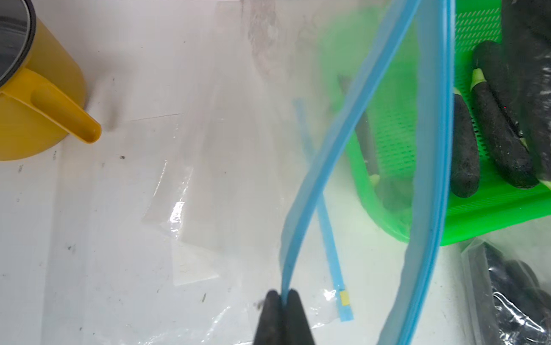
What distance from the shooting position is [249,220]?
358mm

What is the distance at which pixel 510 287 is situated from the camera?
302 mm

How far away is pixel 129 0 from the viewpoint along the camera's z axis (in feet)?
1.455

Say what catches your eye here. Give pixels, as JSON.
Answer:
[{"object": "clear zip-top bag", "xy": [382, 91]}]

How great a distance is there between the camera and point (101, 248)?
341 mm

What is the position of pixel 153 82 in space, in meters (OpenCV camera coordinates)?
(-0.175, -0.122, 0.404)

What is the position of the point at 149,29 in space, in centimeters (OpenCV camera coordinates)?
(-19.6, -21.1, 42.9)

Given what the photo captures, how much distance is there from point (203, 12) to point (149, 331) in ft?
1.373

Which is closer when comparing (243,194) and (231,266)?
(231,266)

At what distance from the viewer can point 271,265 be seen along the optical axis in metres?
0.346

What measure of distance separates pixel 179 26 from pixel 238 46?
0.100 m

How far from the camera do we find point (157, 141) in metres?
0.380

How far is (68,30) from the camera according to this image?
421 mm

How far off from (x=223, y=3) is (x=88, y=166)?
307 mm

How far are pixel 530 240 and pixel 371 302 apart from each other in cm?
22.5

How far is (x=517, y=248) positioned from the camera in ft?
1.198

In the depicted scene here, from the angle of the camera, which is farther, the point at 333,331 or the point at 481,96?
the point at 481,96

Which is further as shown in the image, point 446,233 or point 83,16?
point 83,16
